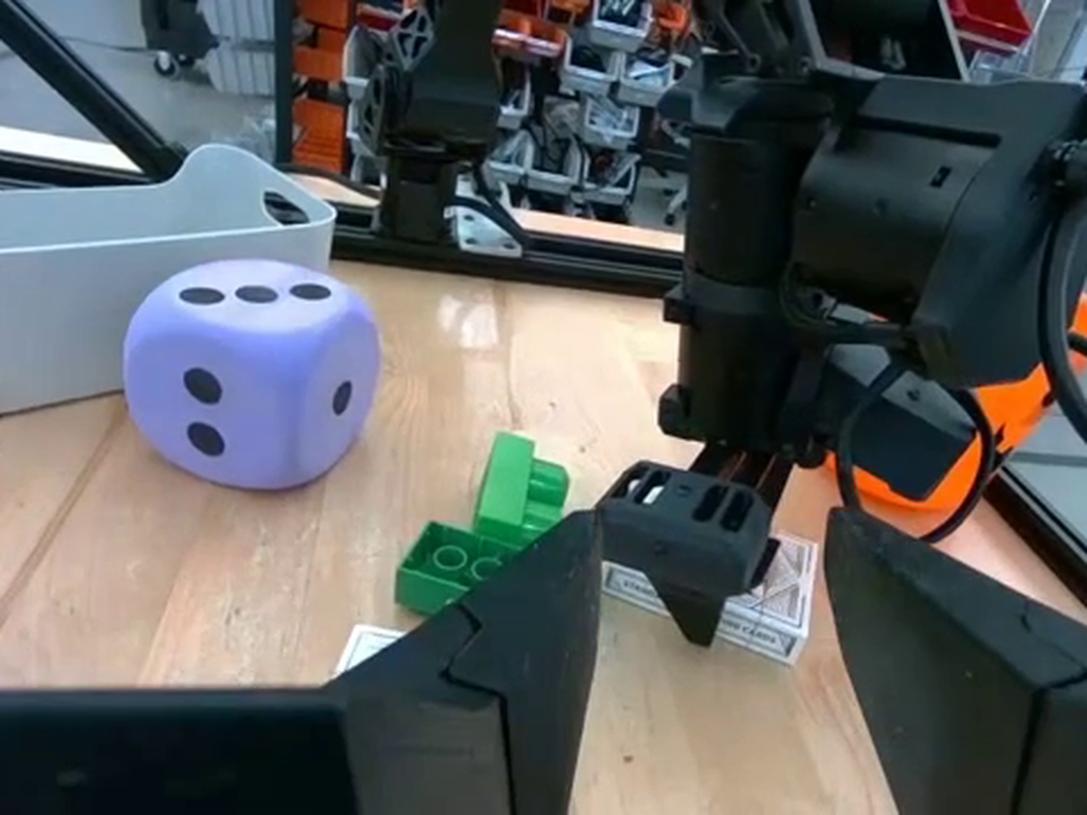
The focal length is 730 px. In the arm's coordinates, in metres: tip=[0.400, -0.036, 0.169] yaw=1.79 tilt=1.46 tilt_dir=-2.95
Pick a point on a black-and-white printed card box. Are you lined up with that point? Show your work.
Black-and-white printed card box: pixel (764, 623)
Spot straight below the gripper: below the image
Error right in the image ~ 0.075 m
Error up in the image ~ 0.151 m
Image right, in the arm's axes = (cos(yaw), sin(yaw)) = (cos(1.79), sin(1.79)) = (-0.217, 0.976)
Image up, in the arm's axes = (-sin(yaw), cos(yaw)) = (-0.976, -0.217)
Move = error right * image right + error up * image up = 0.075 * (-0.217, 0.976) + 0.151 * (-0.976, -0.217) = (-0.164, 0.040) m
New position = tip + move = (0.400, -0.036) + (-0.164, 0.040) = (0.236, 0.004) m
Length of the move = sqrt((-0.164)**2 + 0.040**2) = 0.169 m
Lined up (within 0.02 m)? 0.169 >= 0.02, so no
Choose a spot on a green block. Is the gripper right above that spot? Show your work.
Green block: pixel (524, 483)
Spot straight below the gripper: below the image
Error right in the image ~ -0.038 m
Error up in the image ~ 0.188 m
Image right, in the arm's axes = (cos(yaw), sin(yaw)) = (cos(1.79), sin(1.79)) = (-0.217, 0.976)
Image up, in the arm's axes = (-sin(yaw), cos(yaw)) = (-0.976, -0.217)
Move = error right * image right + error up * image up = -0.038 * (-0.217, 0.976) + 0.188 * (-0.976, -0.217) = (-0.175, -0.078) m
New position = tip + move = (0.400, -0.036) + (-0.175, -0.078) = (0.225, -0.114) m
Length of the move = sqrt((-0.175)**2 + (-0.078)**2) = 0.192 m
Lined up (within 0.02 m)? 0.192 >= 0.02, so no
